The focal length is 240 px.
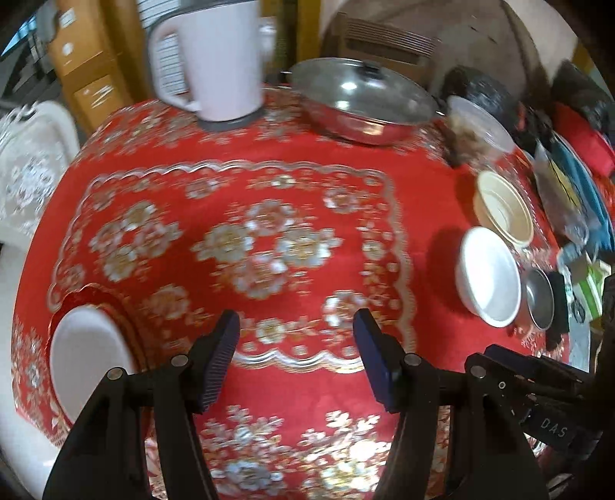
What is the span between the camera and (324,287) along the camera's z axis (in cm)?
26.0

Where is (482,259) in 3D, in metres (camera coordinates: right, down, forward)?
(0.263, 0.009, 0.260)

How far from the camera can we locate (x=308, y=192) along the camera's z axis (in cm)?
31.4

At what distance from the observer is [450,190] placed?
0.332 m

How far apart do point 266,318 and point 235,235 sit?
109mm

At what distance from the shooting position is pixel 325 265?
0.888 feet

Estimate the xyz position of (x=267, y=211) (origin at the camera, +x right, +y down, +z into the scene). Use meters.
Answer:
(-0.037, -0.052, 0.300)

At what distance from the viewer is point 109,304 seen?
0.202 metres

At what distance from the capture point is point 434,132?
0.404 m

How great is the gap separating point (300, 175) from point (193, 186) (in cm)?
15.8

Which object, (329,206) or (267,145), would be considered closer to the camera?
(329,206)

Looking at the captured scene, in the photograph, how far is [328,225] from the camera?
0.293 m

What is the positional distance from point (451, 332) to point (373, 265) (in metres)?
0.137

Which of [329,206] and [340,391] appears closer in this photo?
[340,391]

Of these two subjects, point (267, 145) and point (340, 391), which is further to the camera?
point (267, 145)

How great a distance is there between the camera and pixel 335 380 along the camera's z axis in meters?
0.218

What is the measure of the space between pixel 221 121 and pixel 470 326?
507 mm

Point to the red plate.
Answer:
(86, 295)
